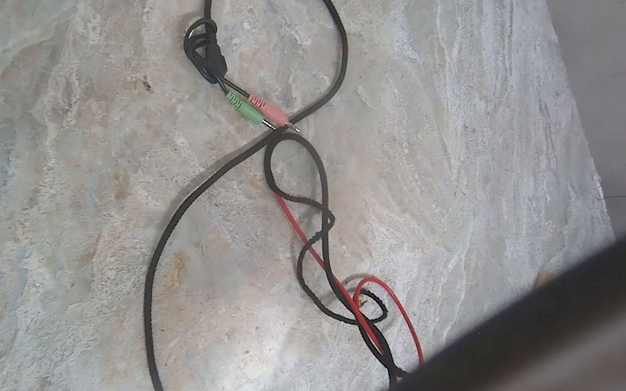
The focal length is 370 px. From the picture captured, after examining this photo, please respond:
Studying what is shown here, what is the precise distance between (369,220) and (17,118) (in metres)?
0.277

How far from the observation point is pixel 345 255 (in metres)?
0.327

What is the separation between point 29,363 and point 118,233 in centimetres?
8.6

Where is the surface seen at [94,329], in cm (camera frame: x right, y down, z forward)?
(-13.6, 7.9, 20.8)

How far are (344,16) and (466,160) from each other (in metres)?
0.192

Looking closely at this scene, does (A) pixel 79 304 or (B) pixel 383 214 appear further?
(B) pixel 383 214

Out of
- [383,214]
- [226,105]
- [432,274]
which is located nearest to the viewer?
[226,105]

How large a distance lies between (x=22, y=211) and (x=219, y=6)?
0.627 ft

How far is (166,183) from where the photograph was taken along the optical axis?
0.787 ft

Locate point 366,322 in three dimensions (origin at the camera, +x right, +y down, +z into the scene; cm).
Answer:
(4.1, 10.0, 32.5)

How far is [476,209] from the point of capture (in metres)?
0.433

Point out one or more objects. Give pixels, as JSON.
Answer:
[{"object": "blurred band", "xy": [586, 337]}, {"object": "thin red wire", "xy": [407, 324]}]

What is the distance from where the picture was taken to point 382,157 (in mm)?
359

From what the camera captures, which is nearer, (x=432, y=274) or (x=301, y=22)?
(x=301, y=22)

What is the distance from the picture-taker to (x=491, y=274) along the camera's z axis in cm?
44.0

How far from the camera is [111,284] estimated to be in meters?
0.215

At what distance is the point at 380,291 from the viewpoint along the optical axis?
1.143ft

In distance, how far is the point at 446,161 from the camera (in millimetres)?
409
